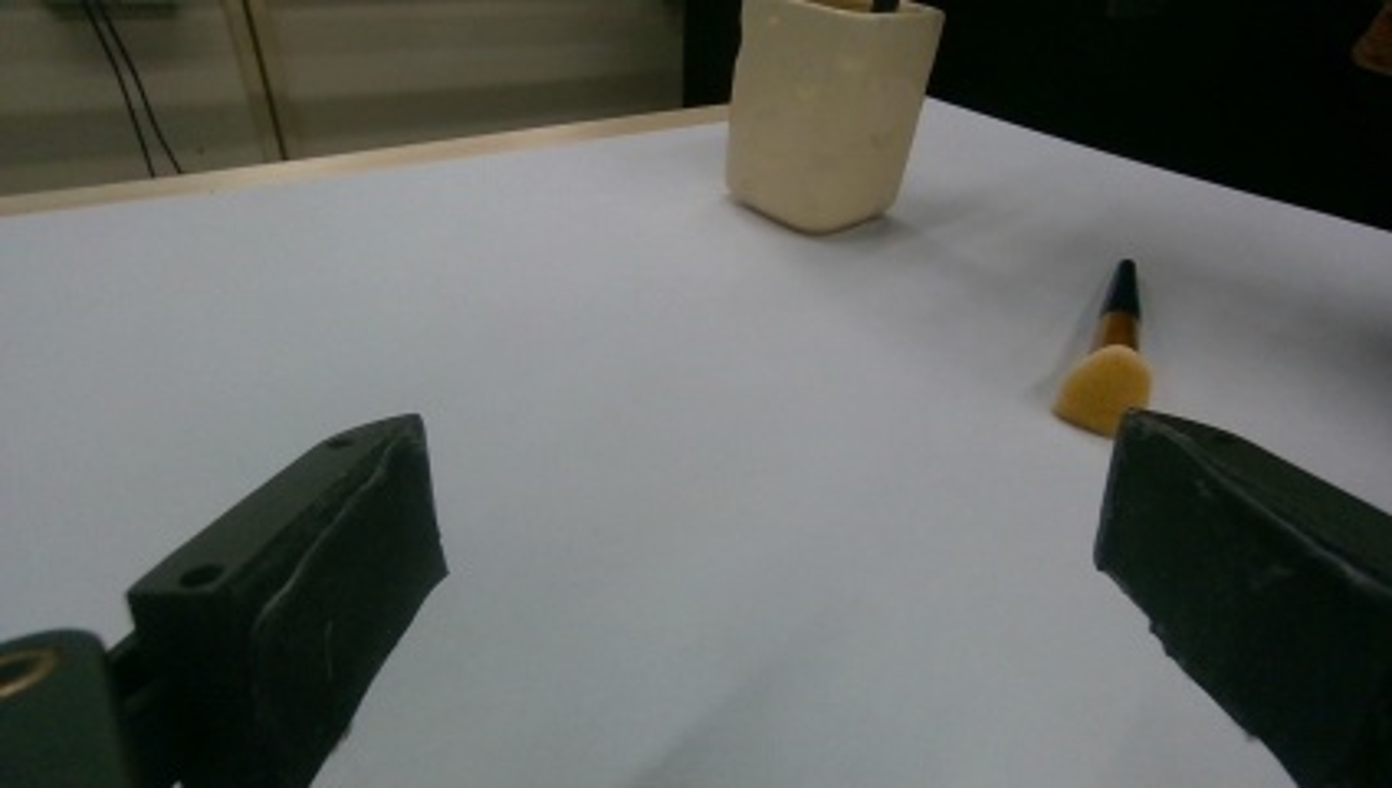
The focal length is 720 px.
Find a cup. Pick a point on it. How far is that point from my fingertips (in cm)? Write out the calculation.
Where the fingertips would meet: at (757, 442), depth ≈ 11.4 cm
Cup: at (828, 109), depth ≈ 34.0 cm
Ahead = object depth − fingertip depth = 34.0 − 11.4 = 22.6 cm
Right of the fingertips ≈ 5.4 cm
Down from the fingertips ≈ -14.4 cm
Total distance = √(ahead² + right² + down²) = √(22.6² + 5.4² + (-14.4)²) = 27.3 cm
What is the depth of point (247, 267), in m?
0.30
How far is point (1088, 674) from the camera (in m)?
0.18
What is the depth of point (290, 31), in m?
1.26
